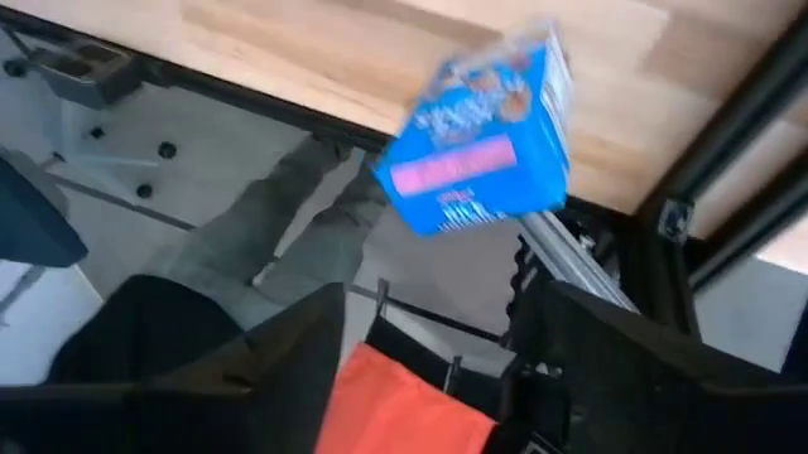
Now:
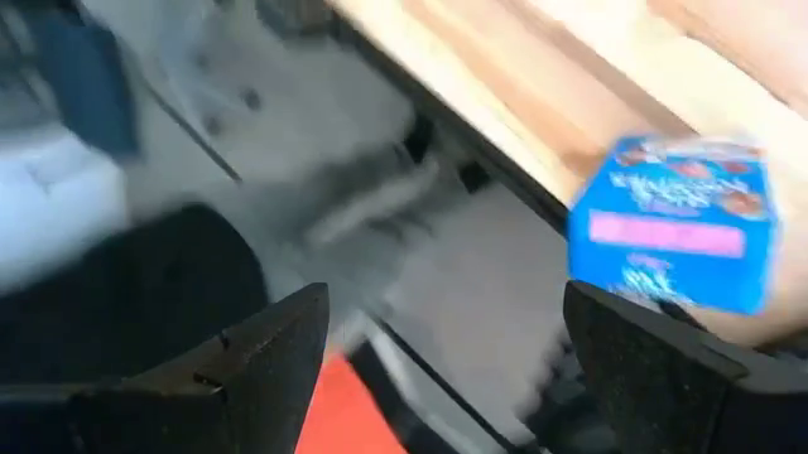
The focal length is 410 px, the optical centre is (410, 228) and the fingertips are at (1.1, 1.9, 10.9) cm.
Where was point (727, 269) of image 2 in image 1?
[514, 177]
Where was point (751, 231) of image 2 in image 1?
[516, 135]
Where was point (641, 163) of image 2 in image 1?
[446, 91]
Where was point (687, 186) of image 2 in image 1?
[478, 102]
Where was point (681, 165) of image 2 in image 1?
[478, 80]
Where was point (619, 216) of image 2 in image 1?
[415, 164]
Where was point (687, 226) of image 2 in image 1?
[466, 152]
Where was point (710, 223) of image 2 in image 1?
[487, 140]
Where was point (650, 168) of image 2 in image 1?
[451, 94]
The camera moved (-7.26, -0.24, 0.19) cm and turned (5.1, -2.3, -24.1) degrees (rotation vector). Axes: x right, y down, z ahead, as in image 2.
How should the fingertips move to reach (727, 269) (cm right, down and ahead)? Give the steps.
Match in image 1: (514, 177)
Lens distortion: small
With the camera's turn undone = (514, 177) rotated by (-5.1, 2.3, 24.1) degrees = (535, 263)
Shift in x = 535 - 727 = -192 px
Pixels from centre = 535 - 410 = 125 px
Depth = (focal length * move right - pixels from centre * move ahead) / shift = (410 * (-7.26) - 125 * 0.19) / (-192) = (-2976.6 - 23.75) / (-192) = -3000.35 / (-192) = 15.6 cm
Right of the camera = (x - centre x) * depth / focal length = (727 - 410) * 15.6 / 410 = 12.1 cm
Down from the camera = (y - centre y) * depth / focal length = (269 - 228) * 15.6 / 410 = 1.6 cm
Offset = (right, down, depth) - fingertips = (12.1, 1.6, 15.6) - (1.1, 1.9, 10.9) = (11.0, -0.3, 4.7) cm
Between the fingers? no
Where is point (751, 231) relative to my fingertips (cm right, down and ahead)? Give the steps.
Match in image 1: (516, 135)
Lens distortion: small
With the camera's turn undone = (516, 135) rotated by (-5.1, 2.3, 24.1) degrees = (553, 225)
Shift in x = 553 - 751 = -198 px
Pixels from centre = 553 - 410 = 143 px
Depth = (focal length * move right - pixels from centre * move ahead) / shift = (410 * (-7.26) - 143 * 0.19) / (-198) = (-2976.6 - 27.17) / (-198) = -3003.77 / (-198) = 15.2 cm
Right of the camera ≈ 12.8 cm
Down from the camera ≈ 0.1 cm
Offset = (right, down, depth) - fingertips = (12.8, 0.1, 15.2) - (1.1, 1.9, 10.9) = (11.7, -1.8, 4.3) cm
Between the fingers? no
